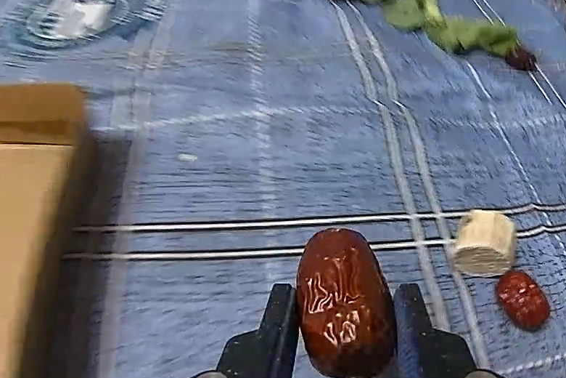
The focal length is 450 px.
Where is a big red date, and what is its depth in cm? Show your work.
Position in the image: (345, 316)
Opposite edges: (298, 310), (393, 299)
Size in the image = sqrt((393 - 298)**2 + (310 - 299)**2) = 96 px
Actual size ~ 2.5 cm
Depth = focal length * actual size / size in the image = 450 * 2.5 / 96 = 11.7 cm
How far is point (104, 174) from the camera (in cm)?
20.9
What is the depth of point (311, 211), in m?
0.217
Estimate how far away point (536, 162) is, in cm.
27.2
